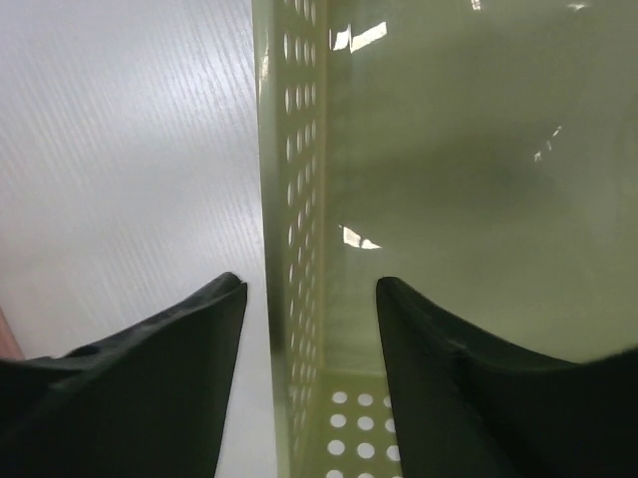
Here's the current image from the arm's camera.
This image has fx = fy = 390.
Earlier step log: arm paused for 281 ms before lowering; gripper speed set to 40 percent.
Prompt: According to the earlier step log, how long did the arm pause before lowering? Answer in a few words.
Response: 281 ms

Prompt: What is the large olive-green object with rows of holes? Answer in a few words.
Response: A plastic basket

Prompt: Between pixel (315, 103) and pixel (233, 447), which is at greater depth? Format: JSON
Response: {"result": "pixel (233, 447)"}

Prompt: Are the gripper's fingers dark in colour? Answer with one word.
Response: Yes

Prompt: please estimate depth for pixel (562, 291)
Use m. Format: JSON
Response: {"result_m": 0.202}

Prompt: Compared with the yellow-green perforated basket at (300, 199), is pixel (261, 454) closer to the camera? Format: JSON
Response: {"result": false}

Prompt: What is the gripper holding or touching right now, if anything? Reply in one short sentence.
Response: The gripper is open and doesn't appear to be holding anything.

